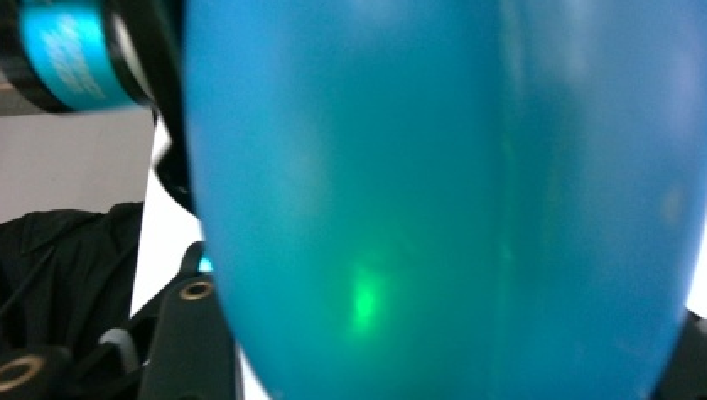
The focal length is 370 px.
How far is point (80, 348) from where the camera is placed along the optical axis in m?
0.316

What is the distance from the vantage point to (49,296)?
0.324m

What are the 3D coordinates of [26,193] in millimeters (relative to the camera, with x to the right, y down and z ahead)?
(-895, -18, 992)

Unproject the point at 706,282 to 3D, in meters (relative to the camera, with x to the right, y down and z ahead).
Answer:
(0.220, 0.052, 0.229)

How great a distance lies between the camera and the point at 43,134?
108.6 centimetres

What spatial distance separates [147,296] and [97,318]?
0.150 metres

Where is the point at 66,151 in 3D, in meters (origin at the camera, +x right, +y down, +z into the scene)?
(-0.835, -0.143, 1.056)

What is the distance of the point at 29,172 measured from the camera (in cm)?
102.3

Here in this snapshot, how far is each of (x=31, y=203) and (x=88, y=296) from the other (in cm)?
90.4

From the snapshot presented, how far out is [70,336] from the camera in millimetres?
321

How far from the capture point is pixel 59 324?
0.324 m

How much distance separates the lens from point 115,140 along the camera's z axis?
1.068 meters

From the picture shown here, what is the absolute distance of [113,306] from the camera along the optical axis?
33.5cm

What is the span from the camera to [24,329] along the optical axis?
319 mm

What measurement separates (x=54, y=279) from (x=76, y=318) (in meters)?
0.042

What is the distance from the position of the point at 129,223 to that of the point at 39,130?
41.39 inches
